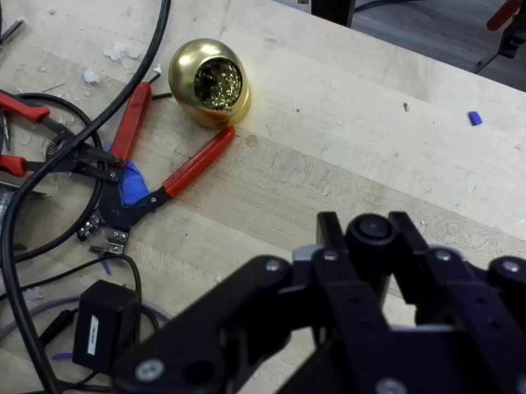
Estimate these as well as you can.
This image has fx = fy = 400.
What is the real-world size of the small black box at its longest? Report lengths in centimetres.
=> 7.4
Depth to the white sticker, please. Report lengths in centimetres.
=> 32.8
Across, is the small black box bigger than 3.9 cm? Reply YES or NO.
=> YES.
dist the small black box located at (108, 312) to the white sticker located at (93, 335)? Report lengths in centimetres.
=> 2.7
